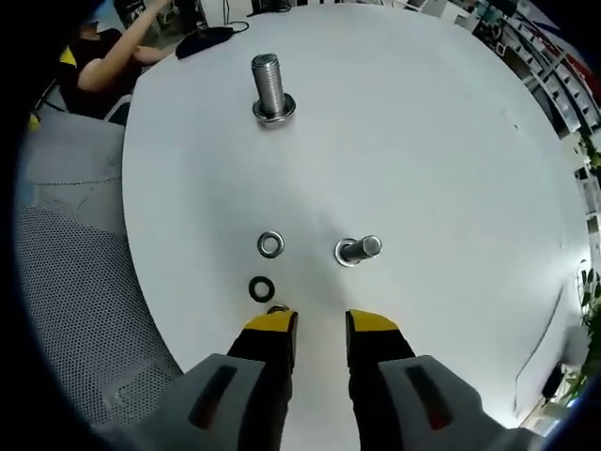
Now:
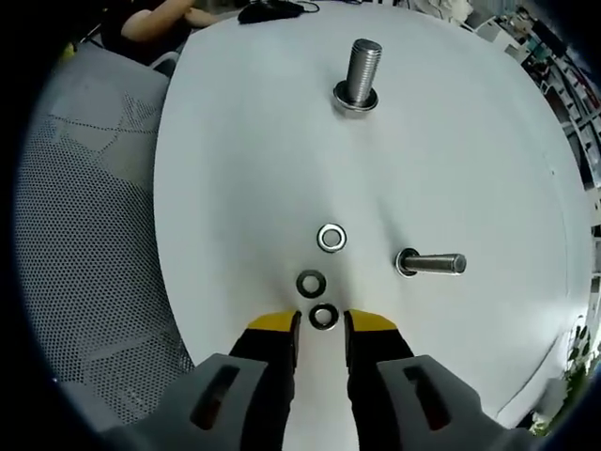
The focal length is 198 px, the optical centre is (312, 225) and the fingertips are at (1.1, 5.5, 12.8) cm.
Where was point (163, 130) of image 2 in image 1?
[126, 175]
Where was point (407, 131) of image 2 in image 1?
[330, 126]
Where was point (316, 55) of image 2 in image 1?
[242, 75]
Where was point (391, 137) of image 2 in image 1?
[313, 137]
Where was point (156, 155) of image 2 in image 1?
[123, 200]
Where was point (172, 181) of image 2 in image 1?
[139, 223]
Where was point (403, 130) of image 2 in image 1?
[326, 126]
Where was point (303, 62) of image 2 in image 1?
[230, 85]
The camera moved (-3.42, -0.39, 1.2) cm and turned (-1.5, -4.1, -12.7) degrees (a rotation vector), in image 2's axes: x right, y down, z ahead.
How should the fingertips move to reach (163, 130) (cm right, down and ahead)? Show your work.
Same point in image 1: (126, 175)
Lens distortion: too large to triangulate
Depth by eye ≈ 14.7 cm
Right of the camera ≈ -15.8 cm
Down from the camera ≈ -10.1 cm
From the fingertips = (right, down, depth) - fingertips = (-15.8, -10.1, 14.7) - (1.1, 5.5, 12.8) = (-16.9, -15.6, 1.9) cm
Between the fingers? no
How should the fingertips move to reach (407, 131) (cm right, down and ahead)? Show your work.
Same point in image 1: (330, 126)
Lens distortion: too large to triangulate
Depth by eye ≈ 14.0 cm
Right of the camera ≈ 8.0 cm
Down from the camera ≈ -8.0 cm
From the fingertips = (right, down, depth) - fingertips = (8.0, -8.0, 14.0) - (1.1, 5.5, 12.8) = (6.9, -13.5, 1.2) cm
Between the fingers? no
